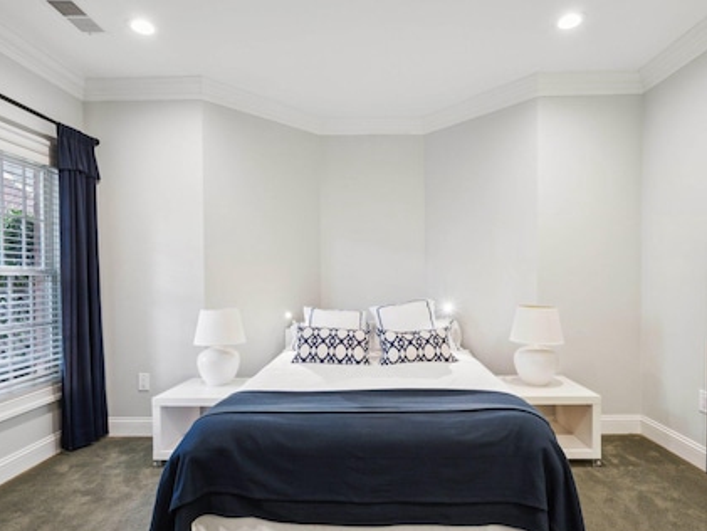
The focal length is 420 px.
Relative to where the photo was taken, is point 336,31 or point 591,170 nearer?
point 336,31

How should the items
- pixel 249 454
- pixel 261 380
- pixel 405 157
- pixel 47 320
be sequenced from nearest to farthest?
pixel 249 454
pixel 261 380
pixel 47 320
pixel 405 157

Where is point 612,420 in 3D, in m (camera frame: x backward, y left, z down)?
(-3.08, -1.98, 1.19)

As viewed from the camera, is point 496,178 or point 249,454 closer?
point 249,454

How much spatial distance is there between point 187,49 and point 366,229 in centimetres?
199

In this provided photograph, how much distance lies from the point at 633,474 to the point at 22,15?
4.53m

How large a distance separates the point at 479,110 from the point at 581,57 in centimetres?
83

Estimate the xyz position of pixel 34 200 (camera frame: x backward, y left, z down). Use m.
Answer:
(-2.99, 2.14, -0.42)

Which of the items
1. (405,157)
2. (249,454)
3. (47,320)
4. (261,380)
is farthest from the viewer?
(405,157)

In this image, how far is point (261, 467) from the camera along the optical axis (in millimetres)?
1717

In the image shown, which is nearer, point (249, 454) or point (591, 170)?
point (249, 454)

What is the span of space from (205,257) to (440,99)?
233cm

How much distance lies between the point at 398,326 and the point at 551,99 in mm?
2053

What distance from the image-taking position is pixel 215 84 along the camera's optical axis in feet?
11.2

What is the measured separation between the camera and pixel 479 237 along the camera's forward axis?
11.8 feet

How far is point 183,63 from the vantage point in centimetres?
314

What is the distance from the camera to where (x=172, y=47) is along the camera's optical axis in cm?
295

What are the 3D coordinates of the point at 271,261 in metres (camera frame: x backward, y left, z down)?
(-3.71, 0.70, -0.02)

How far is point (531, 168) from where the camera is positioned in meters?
3.24

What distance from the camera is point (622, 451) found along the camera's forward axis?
9.10ft

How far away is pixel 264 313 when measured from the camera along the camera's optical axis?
3620 mm

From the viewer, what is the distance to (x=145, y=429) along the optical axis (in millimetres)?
3273

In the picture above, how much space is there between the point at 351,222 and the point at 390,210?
1.27ft
